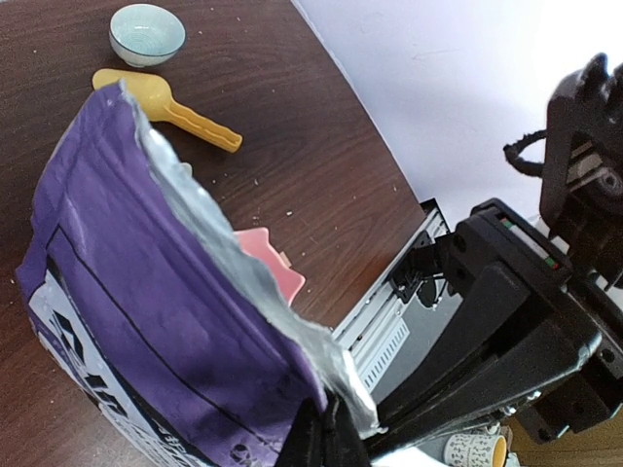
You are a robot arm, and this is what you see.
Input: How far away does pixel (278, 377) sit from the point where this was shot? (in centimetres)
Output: 8.4 centimetres
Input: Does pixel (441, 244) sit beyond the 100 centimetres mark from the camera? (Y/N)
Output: N
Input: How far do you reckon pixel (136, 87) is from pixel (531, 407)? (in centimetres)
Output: 47.0 centimetres
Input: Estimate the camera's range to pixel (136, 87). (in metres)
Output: 0.333 metres
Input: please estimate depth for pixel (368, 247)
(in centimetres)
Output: 58.7 centimetres
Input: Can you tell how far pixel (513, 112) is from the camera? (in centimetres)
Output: 58.2 centimetres
